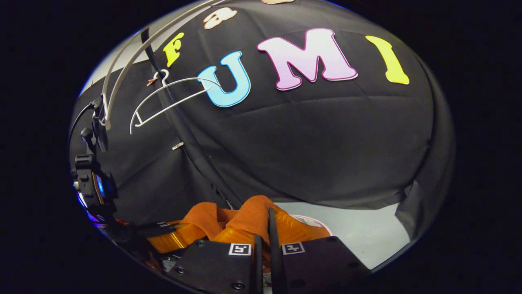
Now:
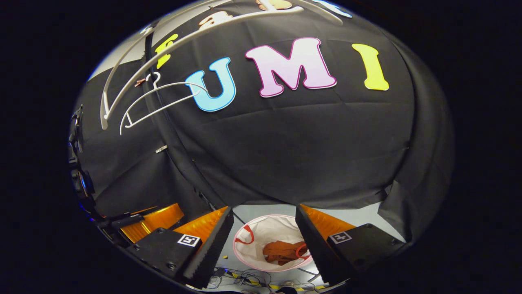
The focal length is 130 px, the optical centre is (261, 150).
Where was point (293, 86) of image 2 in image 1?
[312, 78]
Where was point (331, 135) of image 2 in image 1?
[353, 131]
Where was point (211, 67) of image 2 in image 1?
[222, 61]
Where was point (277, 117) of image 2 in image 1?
[296, 111]
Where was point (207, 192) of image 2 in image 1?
[223, 189]
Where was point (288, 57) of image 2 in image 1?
[302, 48]
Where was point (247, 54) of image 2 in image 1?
[259, 47]
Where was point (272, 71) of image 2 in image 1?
[288, 62]
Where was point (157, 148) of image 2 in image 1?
[173, 145]
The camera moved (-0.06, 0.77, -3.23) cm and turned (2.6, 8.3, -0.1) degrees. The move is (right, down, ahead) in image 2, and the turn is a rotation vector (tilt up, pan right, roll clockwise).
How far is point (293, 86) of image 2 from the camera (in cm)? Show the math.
Same point in image 1: (312, 78)
Lens distortion: too large to triangulate
Estimated depth ≈ 45.4 cm
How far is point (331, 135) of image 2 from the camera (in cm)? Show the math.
Same point in image 1: (353, 131)
Lens distortion: too large to triangulate
Estimated depth ≈ 49.5 cm
